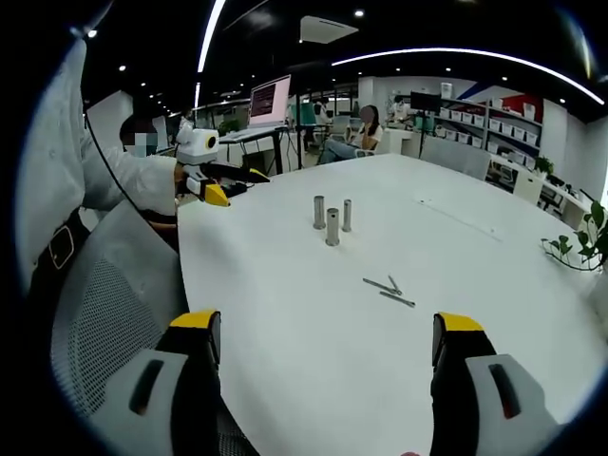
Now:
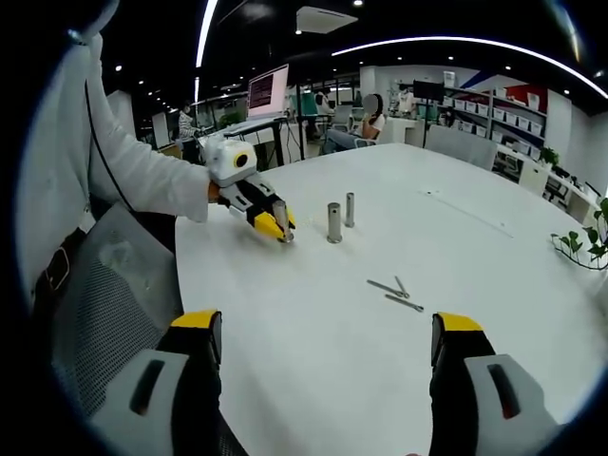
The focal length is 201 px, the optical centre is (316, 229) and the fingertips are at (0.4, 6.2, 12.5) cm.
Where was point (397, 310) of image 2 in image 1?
[391, 307]
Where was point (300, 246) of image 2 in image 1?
[299, 248]
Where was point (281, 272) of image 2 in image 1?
[282, 270]
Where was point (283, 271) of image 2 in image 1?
[284, 269]
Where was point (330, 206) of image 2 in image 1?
[329, 211]
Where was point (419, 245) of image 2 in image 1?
[411, 248]
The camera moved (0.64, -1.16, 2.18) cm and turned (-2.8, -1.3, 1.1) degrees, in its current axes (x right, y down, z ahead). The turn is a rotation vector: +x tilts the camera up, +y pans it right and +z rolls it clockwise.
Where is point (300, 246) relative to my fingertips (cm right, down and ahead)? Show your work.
Match in image 1: (299, 248)
Lens distortion: small
Without the rotation = (299, 248) rotated by (2.8, 1.3, -1.1) degrees = (304, 238)
Disparity in y = 238 − 246 = -8 px, too small to triangulate
Depth by eye ≈ 32.9 cm
Right of the camera = (x − centre x) × depth / focal length = (300 − 316) × 32.9 / 201 = -2.6 cm
Down from the camera = (y − centre y) × depth / focal length = (246 − 229) × 32.9 / 201 = 2.8 cm
Offset = (right, down, depth) − fingertips = (-2.6, 2.8, 32.9) − (0.4, 6.2, 12.5) = (-3.0, -3.4, 20.4) cm
Would closing now pinch that exact spot? no
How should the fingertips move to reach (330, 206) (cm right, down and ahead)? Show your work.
Match in image 1: (329, 211)
Lens distortion: small
Without the rotation = (329, 211) rotated by (2.8, 1.3, -1.1) degrees = (333, 201)
Disparity in y = 201 − 206 = -5 px, too small to triangulate
Depth by eye ≈ 30.1 cm
Right of the camera = (x − centre x) × depth / focal length = (330 − 316) × 30.1 / 201 = 2.1 cm
Down from the camera = (y − centre y) × depth / focal length = (206 − 229) × 30.1 / 201 = -3.4 cm
Offset = (right, down, depth) − fingertips = (2.1, -3.4, 30.1) − (0.4, 6.2, 12.5) = (1.7, -9.6, 17.6) cm
Would closing now pinch that exact spot? no
